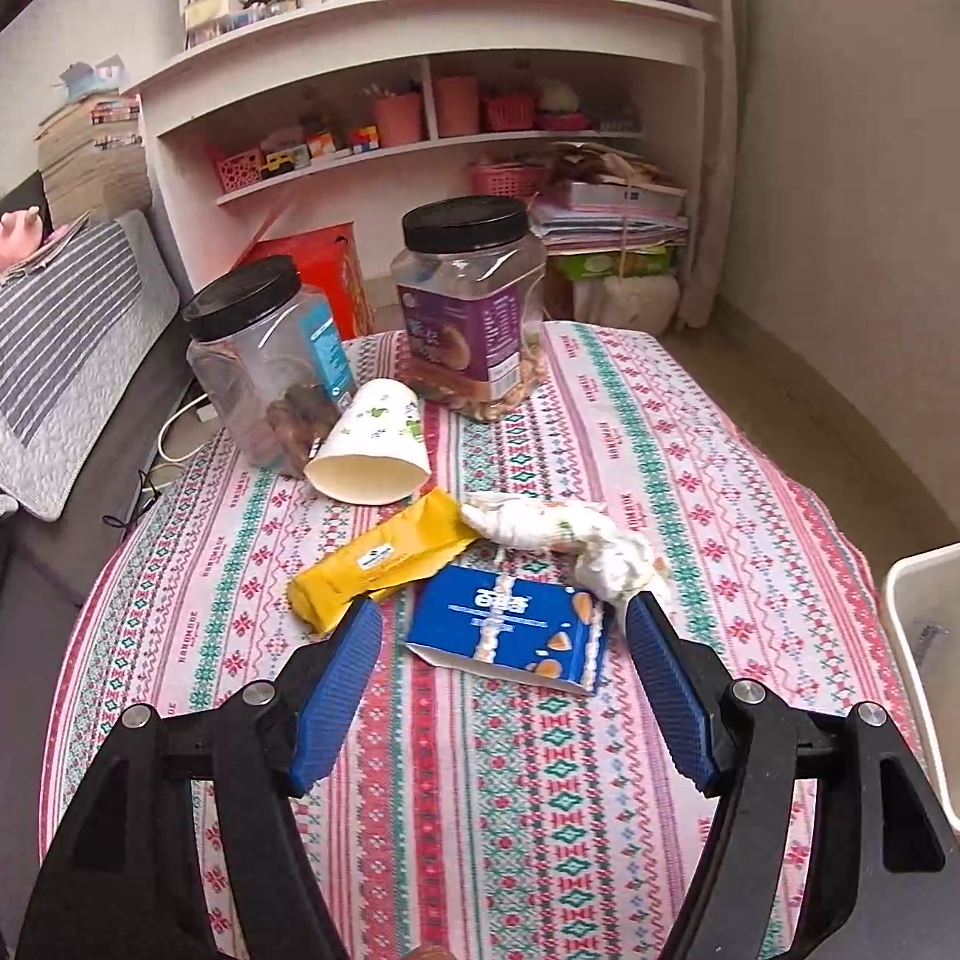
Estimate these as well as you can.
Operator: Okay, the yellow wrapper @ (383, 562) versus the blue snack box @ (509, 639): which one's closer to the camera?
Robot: The blue snack box
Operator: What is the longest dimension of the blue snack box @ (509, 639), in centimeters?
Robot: 10.8 centimeters
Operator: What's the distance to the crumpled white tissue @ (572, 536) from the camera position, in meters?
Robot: 0.265 meters
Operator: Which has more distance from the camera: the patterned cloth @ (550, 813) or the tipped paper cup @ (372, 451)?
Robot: The tipped paper cup
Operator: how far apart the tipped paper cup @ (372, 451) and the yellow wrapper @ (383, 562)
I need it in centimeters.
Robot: 7.1 centimeters
